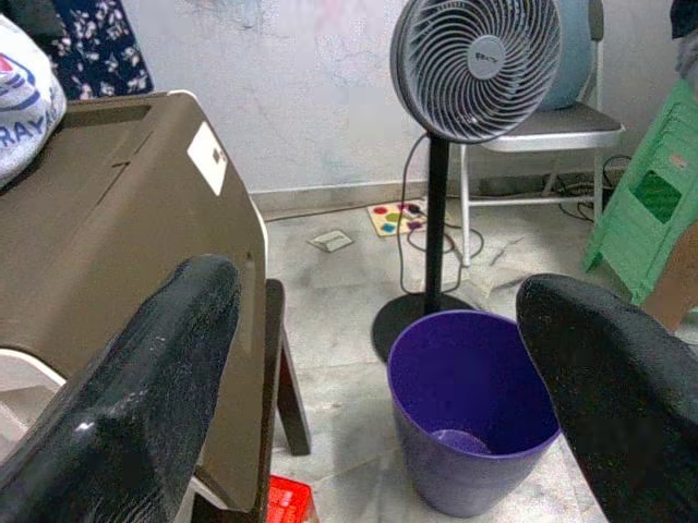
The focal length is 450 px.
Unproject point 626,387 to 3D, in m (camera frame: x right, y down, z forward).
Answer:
(0.041, 0.019, 0.066)

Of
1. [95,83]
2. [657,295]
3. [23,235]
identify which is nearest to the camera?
[23,235]

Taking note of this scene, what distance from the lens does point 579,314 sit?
0.078 meters

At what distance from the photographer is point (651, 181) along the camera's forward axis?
1.056 metres

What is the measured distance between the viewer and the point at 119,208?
0.262 metres

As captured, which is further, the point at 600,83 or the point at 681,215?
the point at 600,83

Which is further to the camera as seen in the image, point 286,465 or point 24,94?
point 286,465

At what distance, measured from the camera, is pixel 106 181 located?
29.1cm

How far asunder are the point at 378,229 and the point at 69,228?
127.5 centimetres

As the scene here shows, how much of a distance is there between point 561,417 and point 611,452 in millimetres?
17

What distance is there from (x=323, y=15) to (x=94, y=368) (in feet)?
4.761

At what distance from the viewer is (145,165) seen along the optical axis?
1.028 feet

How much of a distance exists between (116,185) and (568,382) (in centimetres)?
28.6

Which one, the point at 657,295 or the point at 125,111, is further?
the point at 657,295

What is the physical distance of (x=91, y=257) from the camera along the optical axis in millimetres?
224

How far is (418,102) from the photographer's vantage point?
667 millimetres

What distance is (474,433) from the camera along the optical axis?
2.918ft

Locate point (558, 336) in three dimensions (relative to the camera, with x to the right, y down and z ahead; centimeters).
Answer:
(4.0, 1.4, 8.6)

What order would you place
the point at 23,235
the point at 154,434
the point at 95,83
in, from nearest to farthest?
the point at 154,434 < the point at 23,235 < the point at 95,83

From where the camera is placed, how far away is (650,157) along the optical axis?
1.045 metres

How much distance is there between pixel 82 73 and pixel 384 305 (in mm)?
884

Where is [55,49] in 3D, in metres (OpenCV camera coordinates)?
(-0.583, -0.424, 0.870)

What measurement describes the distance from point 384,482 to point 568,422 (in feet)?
2.827
